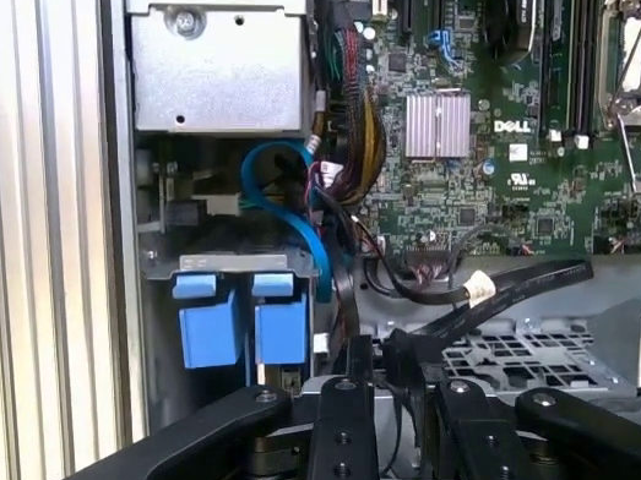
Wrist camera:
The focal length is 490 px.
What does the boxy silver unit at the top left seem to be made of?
It seems to be made of sheet metal.
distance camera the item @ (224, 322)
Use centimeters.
about 20.2 centimetres
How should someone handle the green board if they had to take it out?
Ground yourself first and hold it by its edges, without touching the components.
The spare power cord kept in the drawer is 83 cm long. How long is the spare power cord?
83 cm
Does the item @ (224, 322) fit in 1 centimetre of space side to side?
no
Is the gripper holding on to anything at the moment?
It seems to have a black cable between its fingers.
